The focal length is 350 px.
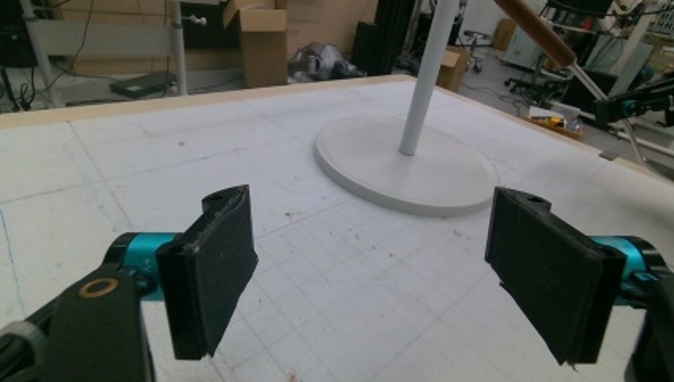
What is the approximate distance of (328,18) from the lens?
9.932 ft

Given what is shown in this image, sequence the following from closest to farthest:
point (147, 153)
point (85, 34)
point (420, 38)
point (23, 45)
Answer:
point (147, 153)
point (85, 34)
point (23, 45)
point (420, 38)

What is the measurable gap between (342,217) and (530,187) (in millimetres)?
263

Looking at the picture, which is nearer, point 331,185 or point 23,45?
point 331,185

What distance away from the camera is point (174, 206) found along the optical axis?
279 mm

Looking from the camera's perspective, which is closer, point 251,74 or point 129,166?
point 129,166

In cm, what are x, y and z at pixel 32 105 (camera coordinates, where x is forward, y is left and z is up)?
(172.3, 153.3, 42.9)

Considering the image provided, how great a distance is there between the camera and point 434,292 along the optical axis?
0.800ft

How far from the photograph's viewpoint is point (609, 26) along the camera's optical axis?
298.0 cm

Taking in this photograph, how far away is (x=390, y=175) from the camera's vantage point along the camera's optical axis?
0.358m

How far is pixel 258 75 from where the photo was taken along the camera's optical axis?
2446 millimetres

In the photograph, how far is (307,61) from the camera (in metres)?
2.790

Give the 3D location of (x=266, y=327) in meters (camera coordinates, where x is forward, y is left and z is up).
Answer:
(0.199, 0.041, -0.078)

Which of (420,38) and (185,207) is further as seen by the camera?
(420,38)

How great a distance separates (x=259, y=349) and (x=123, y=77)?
262.9 centimetres

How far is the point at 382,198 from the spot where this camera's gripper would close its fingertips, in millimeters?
215

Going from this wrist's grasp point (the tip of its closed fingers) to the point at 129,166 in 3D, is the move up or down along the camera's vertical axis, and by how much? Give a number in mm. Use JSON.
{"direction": "up", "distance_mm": 31}

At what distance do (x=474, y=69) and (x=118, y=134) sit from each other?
4170 millimetres

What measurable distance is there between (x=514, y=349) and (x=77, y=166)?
0.373 metres

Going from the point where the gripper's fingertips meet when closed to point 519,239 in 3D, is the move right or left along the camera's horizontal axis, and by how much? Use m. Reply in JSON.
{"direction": "right", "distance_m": 0.038}

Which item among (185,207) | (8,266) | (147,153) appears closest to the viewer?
(8,266)

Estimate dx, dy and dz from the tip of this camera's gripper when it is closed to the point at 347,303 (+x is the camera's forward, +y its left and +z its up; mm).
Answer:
(110, 3, -65)

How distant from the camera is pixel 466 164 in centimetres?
40.9

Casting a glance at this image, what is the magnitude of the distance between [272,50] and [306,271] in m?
2.425

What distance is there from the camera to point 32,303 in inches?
7.39

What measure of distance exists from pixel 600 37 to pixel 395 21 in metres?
1.953

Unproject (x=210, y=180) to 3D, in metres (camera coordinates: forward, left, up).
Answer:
(0.319, 0.117, 0.010)
